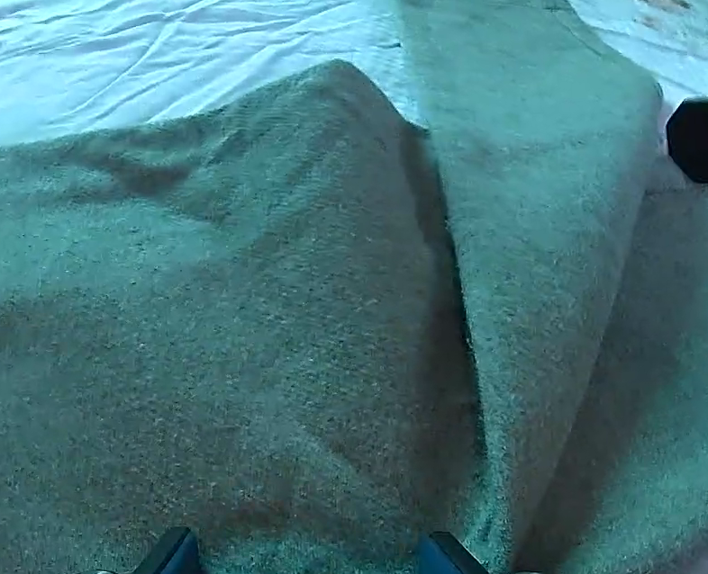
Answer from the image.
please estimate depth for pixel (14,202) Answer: 0.228 m.
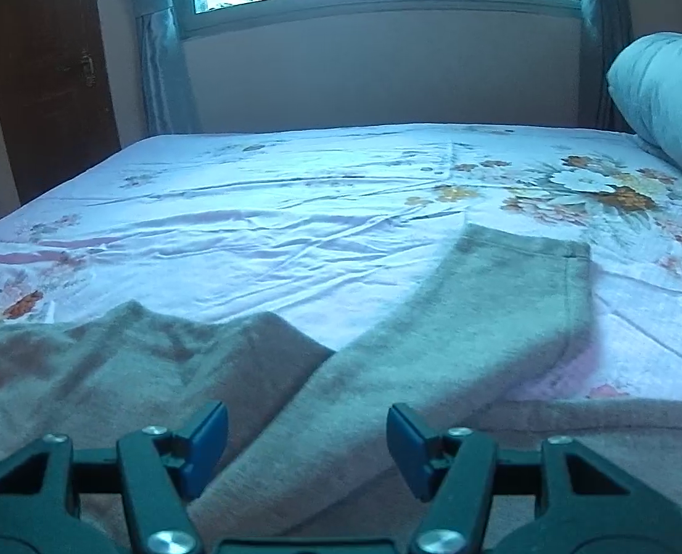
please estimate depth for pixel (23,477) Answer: 0.067 m.
